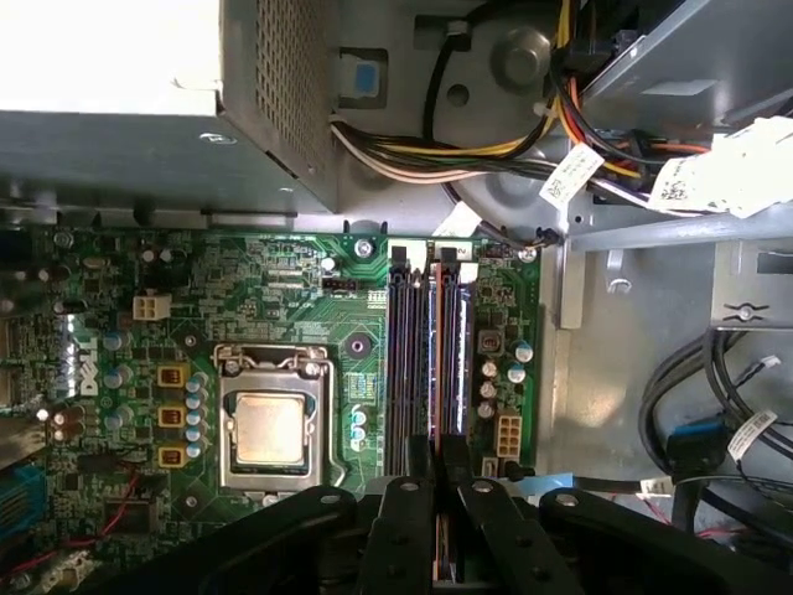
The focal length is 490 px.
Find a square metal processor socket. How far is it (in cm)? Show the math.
Pixel: (268, 418)
Opposite edges: (269, 392), (269, 465)
Size in the image = 465 - 392 = 73 px
Real size ≈ 3.4 cm
Depth = focal length × real size / size in the image = 490 × 3.4 / 73 = 22.8 cm
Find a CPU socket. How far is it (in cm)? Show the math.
Pixel: (276, 387)
Opposite edges: (274, 345), (274, 491)
Size in the image = 491 - 345 = 146 px
Real size ≈ 6.7 cm
Depth = focal length × real size / size in the image = 490 × 6.7 / 146 = 22.5 cm
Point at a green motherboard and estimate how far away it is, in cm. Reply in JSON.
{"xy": [202, 371], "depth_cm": 21.9}
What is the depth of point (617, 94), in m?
0.164
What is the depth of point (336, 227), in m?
0.223
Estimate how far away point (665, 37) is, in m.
0.124
